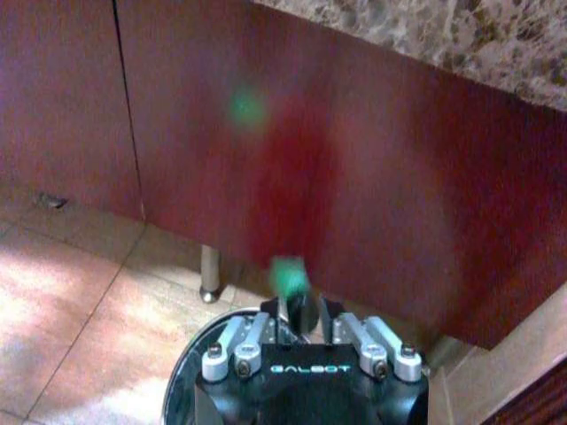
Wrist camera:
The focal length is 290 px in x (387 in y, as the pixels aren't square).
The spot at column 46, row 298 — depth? ~684 millimetres
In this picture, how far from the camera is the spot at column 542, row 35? ~290 millimetres
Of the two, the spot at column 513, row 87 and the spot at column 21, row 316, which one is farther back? The spot at column 21, row 316
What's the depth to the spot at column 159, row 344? ~670 millimetres
